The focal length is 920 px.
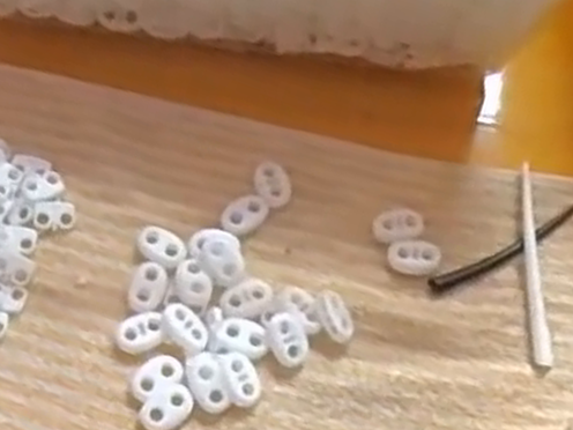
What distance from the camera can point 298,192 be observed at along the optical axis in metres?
0.414

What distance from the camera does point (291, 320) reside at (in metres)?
0.381

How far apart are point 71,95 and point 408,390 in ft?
0.650

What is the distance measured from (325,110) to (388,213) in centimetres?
22.1

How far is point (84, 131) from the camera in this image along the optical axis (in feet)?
1.362

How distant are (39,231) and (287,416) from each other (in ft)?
0.434

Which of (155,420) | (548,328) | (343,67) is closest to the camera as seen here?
(155,420)

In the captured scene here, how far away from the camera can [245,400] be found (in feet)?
1.199

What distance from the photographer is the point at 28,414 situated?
35.6 cm

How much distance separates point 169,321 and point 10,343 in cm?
6.6

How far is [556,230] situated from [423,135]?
201 millimetres

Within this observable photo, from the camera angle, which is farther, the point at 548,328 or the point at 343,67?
the point at 343,67

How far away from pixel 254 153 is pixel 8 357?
0.140 metres

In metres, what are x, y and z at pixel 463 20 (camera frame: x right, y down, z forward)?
(0.075, -0.084, 0.413)

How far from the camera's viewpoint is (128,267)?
39.3 centimetres

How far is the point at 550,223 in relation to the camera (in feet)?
1.393

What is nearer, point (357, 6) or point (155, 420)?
point (155, 420)

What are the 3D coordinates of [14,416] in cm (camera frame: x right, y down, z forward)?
(-10.8, 8.1, 35.4)

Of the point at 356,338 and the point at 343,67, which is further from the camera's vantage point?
the point at 343,67

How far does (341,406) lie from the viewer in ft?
1.233

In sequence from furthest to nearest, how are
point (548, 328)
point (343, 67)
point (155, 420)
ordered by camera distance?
point (343, 67) → point (548, 328) → point (155, 420)

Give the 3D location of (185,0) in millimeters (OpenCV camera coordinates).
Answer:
(-45, -95, 408)

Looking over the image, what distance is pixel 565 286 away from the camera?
41.4 cm
